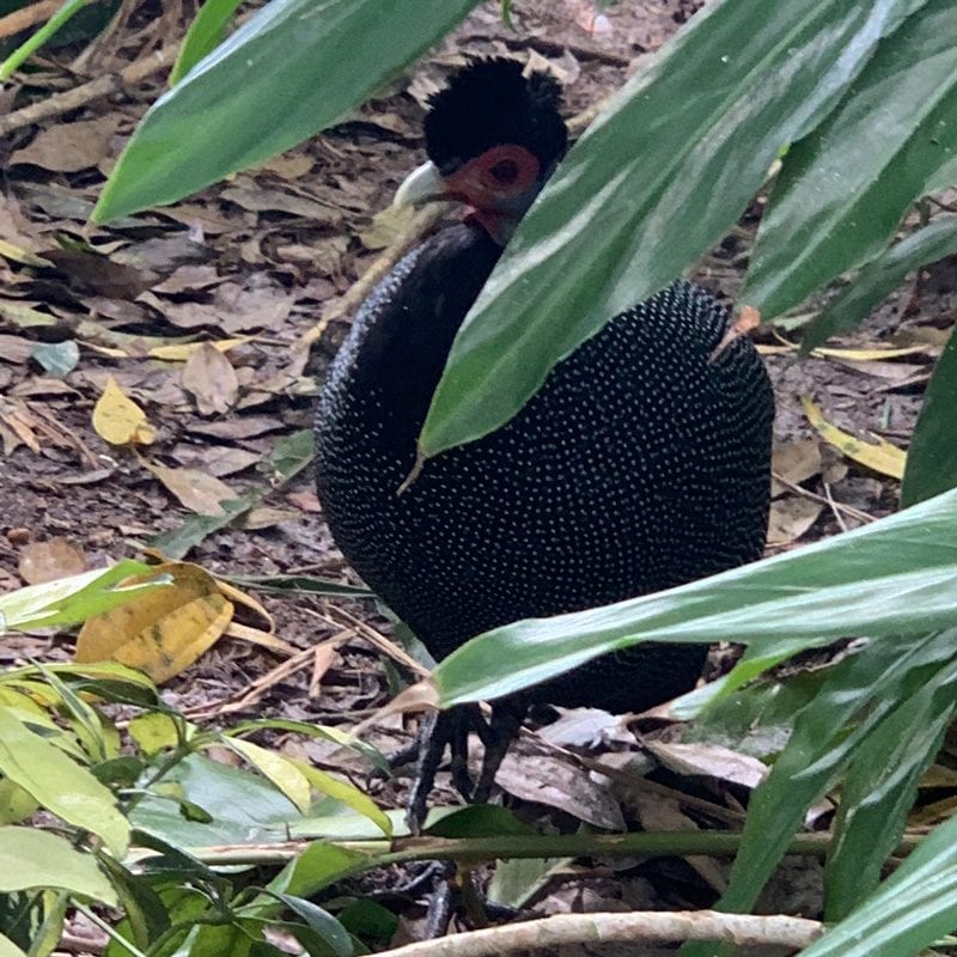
Query: Distance from camera: which is greater, the curled dry leaf located at (160, 625) or the green leaf located at (221, 804)?
Result: In terms of distance to the camera, between the curled dry leaf located at (160, 625) and the green leaf located at (221, 804) the larger belongs to the curled dry leaf.
Query: From the camera, how far is the black bird, in cm?
Result: The black bird is at a depth of 99.9 centimetres.
Query: What's the z-distance of the spot at (802, 104) from the camera, in cm?
Result: Looking through the camera, the spot at (802, 104) is about 62.1 centimetres away.
Query: How far from the camera would you say the spot at (821, 603) is, in cm?
Result: The z-distance from the camera to the spot at (821, 603) is 55.4 centimetres.
Query: Estimate the distance from the camera to the spot at (40, 349). Report lengths in cm.
Result: Measured from the camera, the spot at (40, 349) is 149.0 centimetres away.
Query: Where along the depth axis is the spot at (750, 706), counting from the camera, in cm?
Result: Looking through the camera, the spot at (750, 706) is about 88.8 centimetres away.
